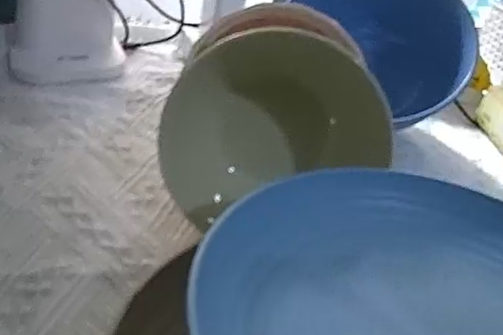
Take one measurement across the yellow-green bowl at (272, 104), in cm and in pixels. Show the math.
Physical size: about 11.6 cm
Edges: (159, 153), (374, 79)
Apparent size = sqrt((374 - 159)^2 + (153 - 79)^2) = 227 px
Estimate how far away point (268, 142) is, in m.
0.297
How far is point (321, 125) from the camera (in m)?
0.290
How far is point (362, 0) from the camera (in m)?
0.404
